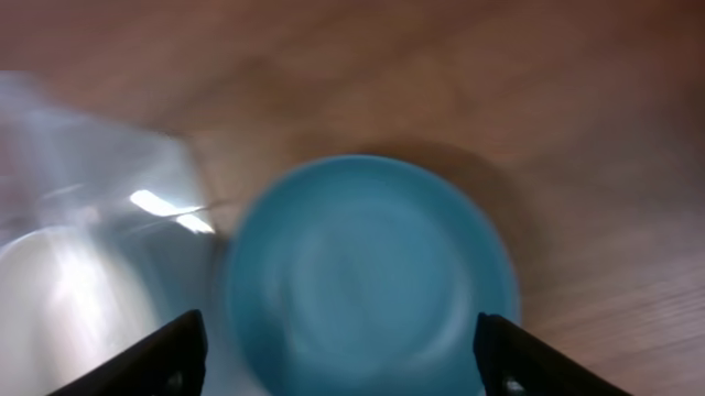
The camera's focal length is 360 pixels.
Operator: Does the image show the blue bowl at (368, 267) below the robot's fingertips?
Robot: no
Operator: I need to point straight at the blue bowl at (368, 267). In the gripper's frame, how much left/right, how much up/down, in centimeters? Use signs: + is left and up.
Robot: [-1.4, -9.6]
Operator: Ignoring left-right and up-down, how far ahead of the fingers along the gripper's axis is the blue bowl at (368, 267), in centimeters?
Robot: 16.1
